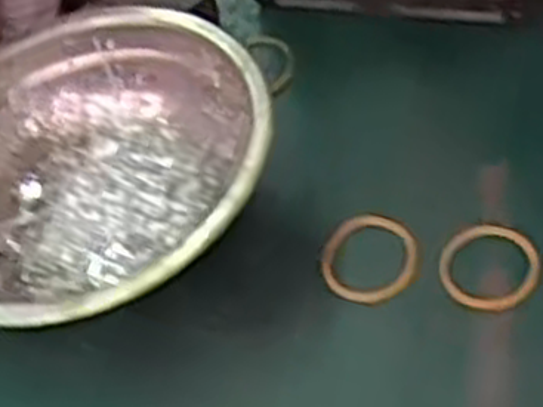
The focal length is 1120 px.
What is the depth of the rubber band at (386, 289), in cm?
36.9
